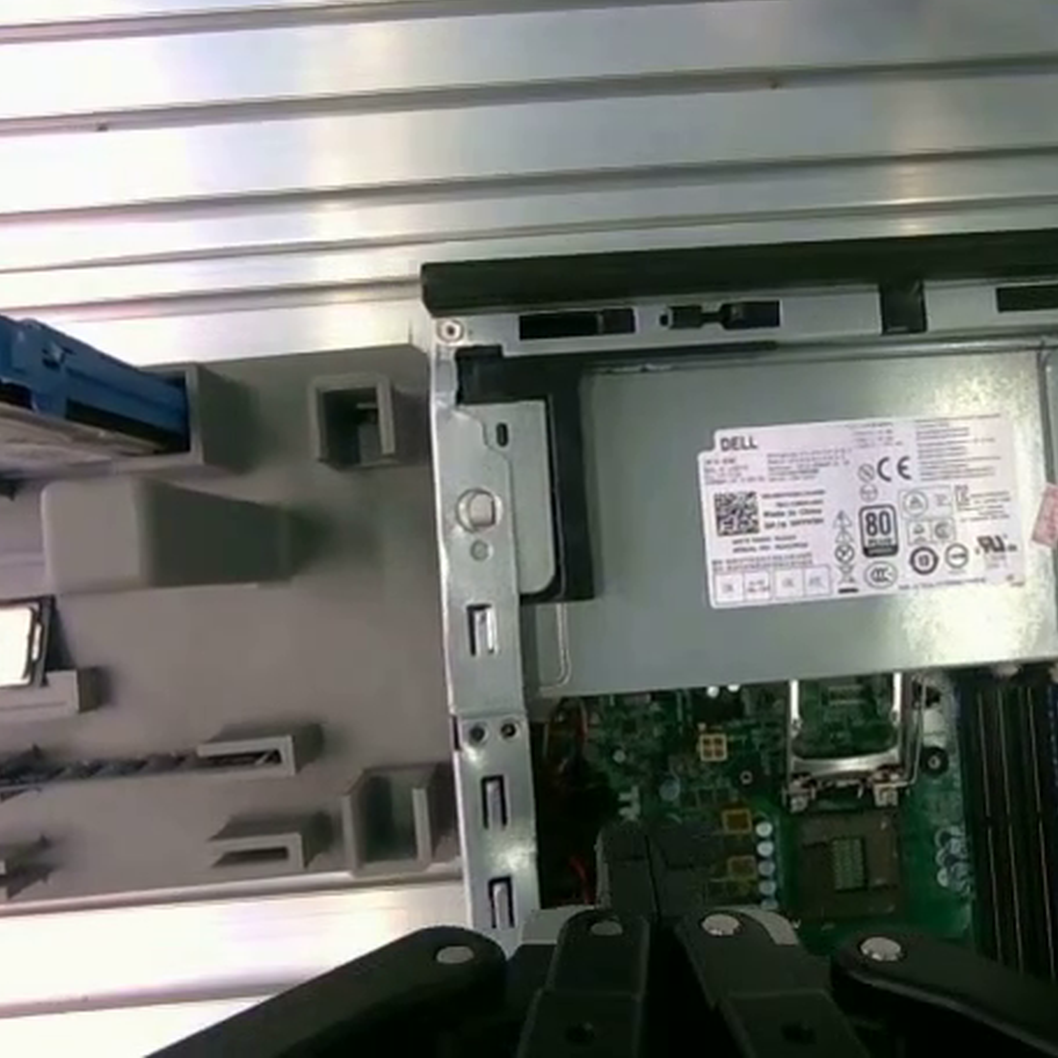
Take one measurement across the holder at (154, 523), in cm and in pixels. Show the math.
Real size: about 2.7 cm
Edges: (162, 483), (169, 587)
Size in the image = sqrt((169 - 162)^2 + (587 - 483)^2) = 104 px
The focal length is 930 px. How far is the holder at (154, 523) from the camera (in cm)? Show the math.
Distance from the camera = focal length * real size / size in the image = 930 * 2.7 / 104 = 24.1 cm
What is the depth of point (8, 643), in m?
0.354
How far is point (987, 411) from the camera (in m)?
0.223
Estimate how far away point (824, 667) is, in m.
0.220
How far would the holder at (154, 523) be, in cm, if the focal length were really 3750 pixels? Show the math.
Distance from the camera = focal length * real size / size in the image = 3750 * 2.7 / 104 = 97.4 cm
